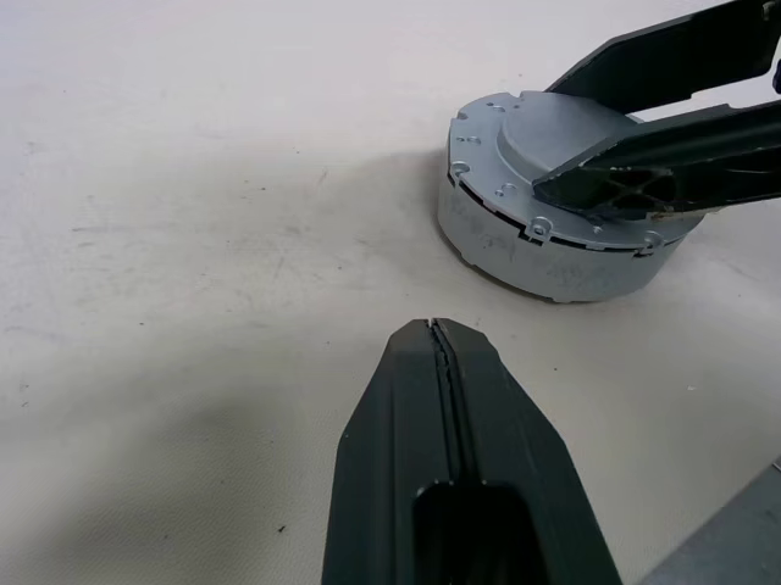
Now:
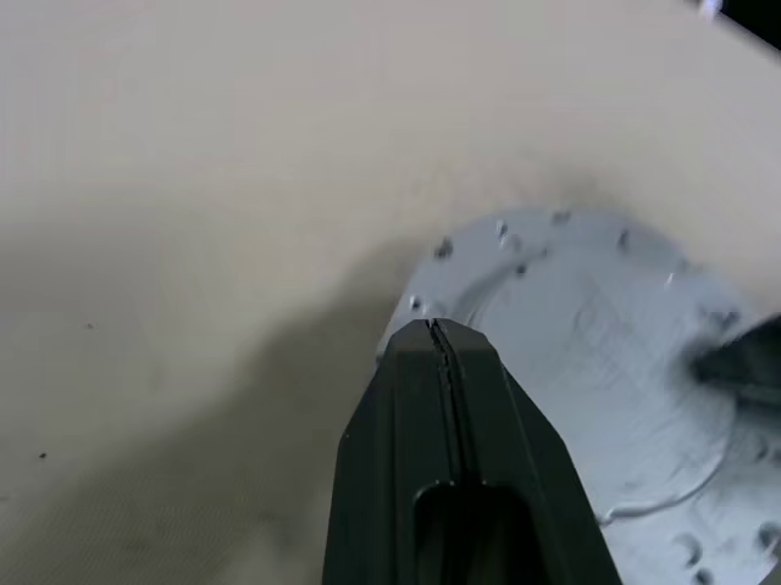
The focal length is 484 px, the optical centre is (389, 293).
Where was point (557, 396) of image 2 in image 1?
[560, 148]
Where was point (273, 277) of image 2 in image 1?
[403, 140]
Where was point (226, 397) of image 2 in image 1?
[362, 182]
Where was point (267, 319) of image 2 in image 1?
[395, 157]
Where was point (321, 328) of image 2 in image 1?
[428, 165]
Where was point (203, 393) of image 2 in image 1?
[350, 177]
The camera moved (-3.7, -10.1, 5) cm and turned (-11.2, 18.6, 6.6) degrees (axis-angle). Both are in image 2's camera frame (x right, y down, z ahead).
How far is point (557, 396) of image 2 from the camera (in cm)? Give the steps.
Same point in image 1: (560, 148)
Lens distortion: small
Corrected for the turn = (560, 148) rotated by (11.2, -18.6, -6.6) degrees = (380, 37)
Parallax in y = 37 − 396 = -359 px
Pixels from centre = 37 − 293 = -256 px
Depth = (focal length × move down − pixels from centre × move ahead) ÷ parallax = (484 × (-10.1) − (-256) × 5) ÷ (-359) = (-4888.4 − (-1280)) ÷ (-359) = -3608.4 ÷ (-359) = 10.1 cm
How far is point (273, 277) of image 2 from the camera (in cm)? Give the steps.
Same point in image 1: (403, 140)
Lens distortion: small
Corrected for the turn = (403, 140) rotated by (11.2, -18.6, -6.6) degrees = (208, 24)
Parallax in y = 24 − 277 = -253 px
Pixels from centre = 24 − 293 = -269 px
Depth = (focal length × move down − pixels from centre × move ahead) ÷ parallax = (484 × (-10.1) − (-269) × 5) ÷ (-253) = (-4888.4 − (-1345)) ÷ (-253) = -3543.4 ÷ (-253) = 14.0 cm
